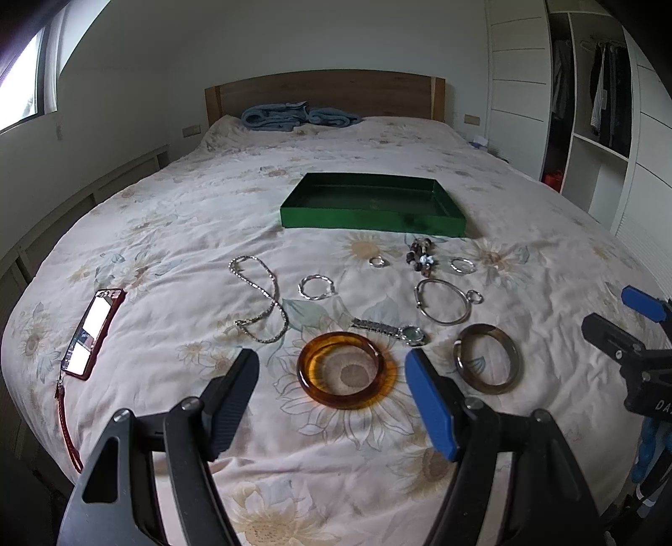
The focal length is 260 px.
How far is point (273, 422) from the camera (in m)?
0.181
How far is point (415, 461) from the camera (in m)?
0.147
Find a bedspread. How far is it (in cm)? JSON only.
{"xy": [306, 473], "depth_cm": 14.7}
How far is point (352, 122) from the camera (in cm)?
142.6
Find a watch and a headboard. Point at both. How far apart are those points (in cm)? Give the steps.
Watch: at (409, 334), depth ≈ 24.0 cm
Headboard: at (358, 91), depth ≈ 151.1 cm
Difference across the image ≈ 145.9 cm
Depth difference = 151.1 - 24.0 = 127.1 cm
Straight-line distance = √(difference across the image² + depth difference²) = √(145.9² + 127.1²) = 193.5 cm
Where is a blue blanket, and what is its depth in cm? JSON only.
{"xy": [288, 116], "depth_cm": 134.9}
